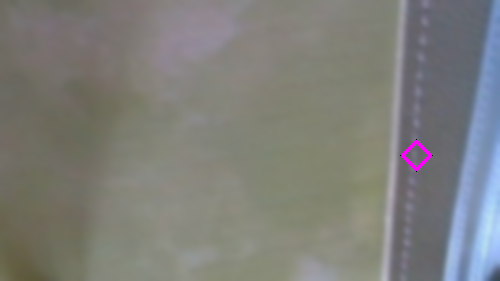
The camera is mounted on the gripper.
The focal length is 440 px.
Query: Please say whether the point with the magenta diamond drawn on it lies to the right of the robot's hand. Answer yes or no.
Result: Yes
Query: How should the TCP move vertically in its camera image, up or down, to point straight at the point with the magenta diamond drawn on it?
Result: Pointing the TCP at the point with the magenta diamond drawn on it means moving it in the image up.
